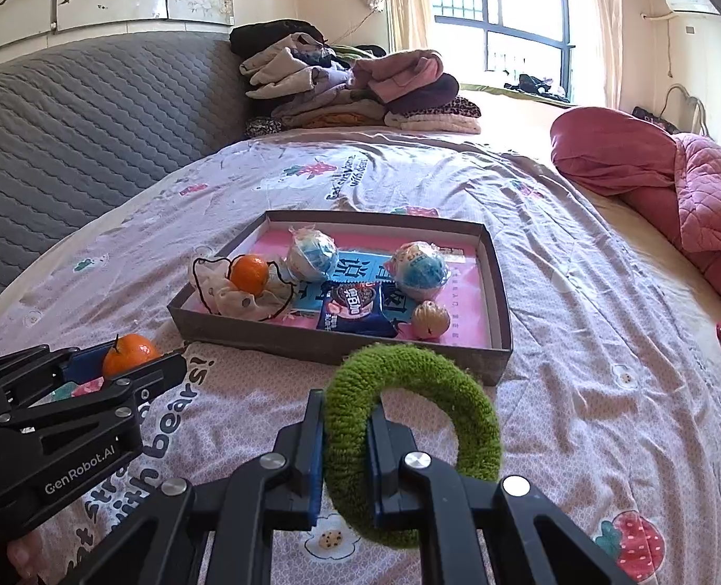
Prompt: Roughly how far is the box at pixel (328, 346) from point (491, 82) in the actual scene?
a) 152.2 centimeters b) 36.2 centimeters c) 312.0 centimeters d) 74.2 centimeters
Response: c

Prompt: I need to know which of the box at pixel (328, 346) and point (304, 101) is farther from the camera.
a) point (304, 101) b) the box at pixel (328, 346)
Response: a

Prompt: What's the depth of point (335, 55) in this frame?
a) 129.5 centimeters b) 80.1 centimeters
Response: a

